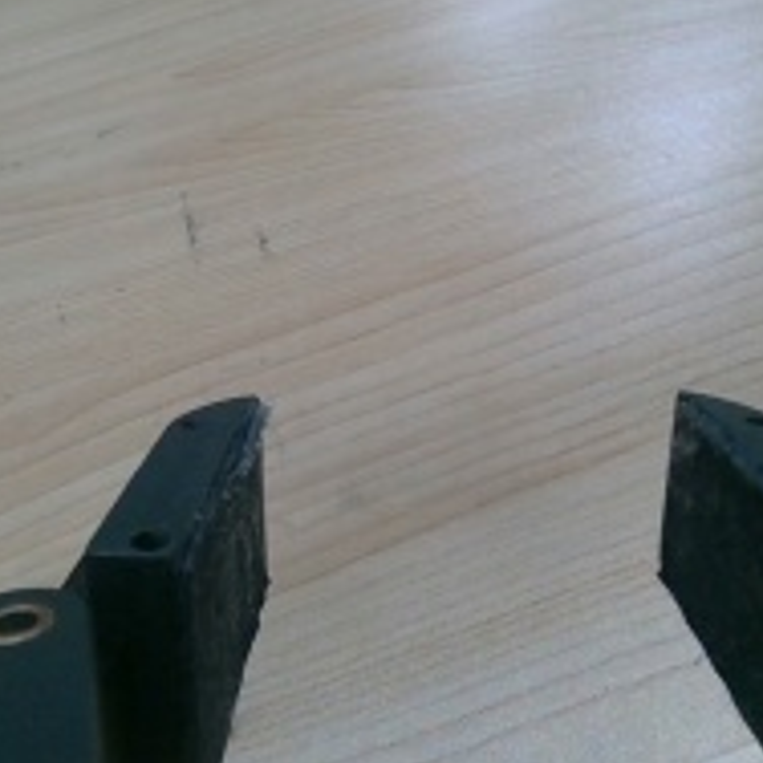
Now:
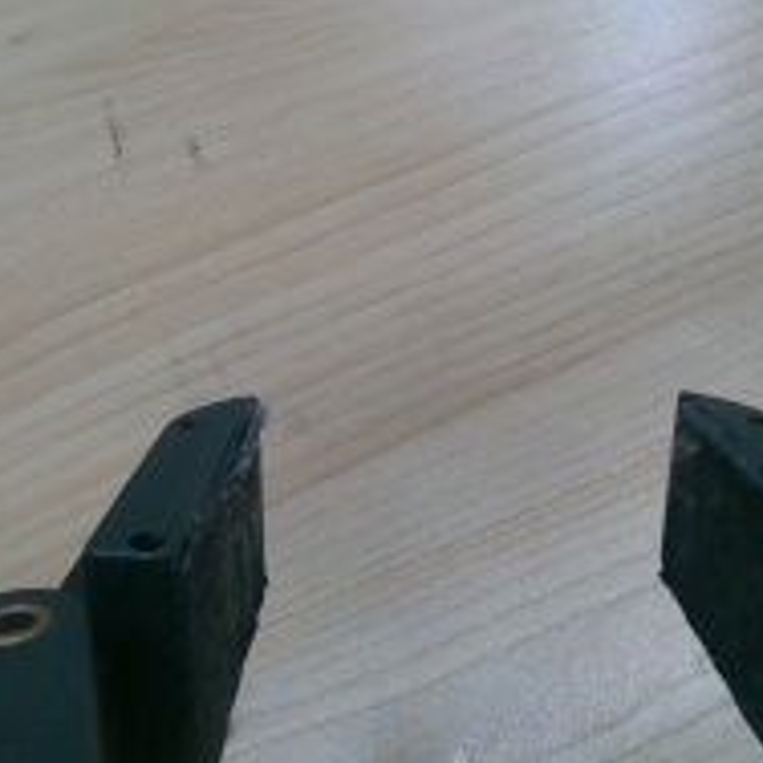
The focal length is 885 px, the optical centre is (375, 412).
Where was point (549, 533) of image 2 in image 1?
[585, 613]
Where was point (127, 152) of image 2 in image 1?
[201, 241]
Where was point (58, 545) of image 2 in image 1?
hidden
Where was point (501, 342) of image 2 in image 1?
[543, 434]
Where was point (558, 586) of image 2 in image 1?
[592, 662]
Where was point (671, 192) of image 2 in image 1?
[703, 303]
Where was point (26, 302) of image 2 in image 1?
[103, 373]
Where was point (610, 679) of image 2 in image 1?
[640, 753]
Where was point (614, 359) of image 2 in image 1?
[648, 454]
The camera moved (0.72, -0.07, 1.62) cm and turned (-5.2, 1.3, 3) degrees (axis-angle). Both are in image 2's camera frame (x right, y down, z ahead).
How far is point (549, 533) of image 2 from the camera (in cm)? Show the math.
Match in image 1: (585, 613)
Lens distortion: small
Corrected for the turn = (585, 613) rotated by (5.2, -1.3, -3) degrees = (569, 519)
Disparity in x = 569 - 549 = 20 px
Pixels from centre = 569 - 375 = 194 px
Depth = (focal length * move right - pixels from centre * move ahead) / disparity = (885 * 0.72 - 194 * 1.62) / 20 = (637.2 - 314.28) / 20 = 322.92 / 20 = 16.1 cm
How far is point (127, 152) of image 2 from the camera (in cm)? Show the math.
Match in image 1: (201, 241)
Lens distortion: small
Corrected for the turn = (201, 241) rotated by (5.2, -1.3, -3) degrees = (165, 165)
Disparity in x = 165 - 127 = 38 px
Pixels from centre = 165 - 375 = -210 px
Depth = (focal length * move right - pixels from centre * move ahead) / disparity = (885 * 0.72 - (-210) * 1.62) / 38 = (637.2 - (-340.2)) / 38 = 977.4 / 38 = 25.7 cm
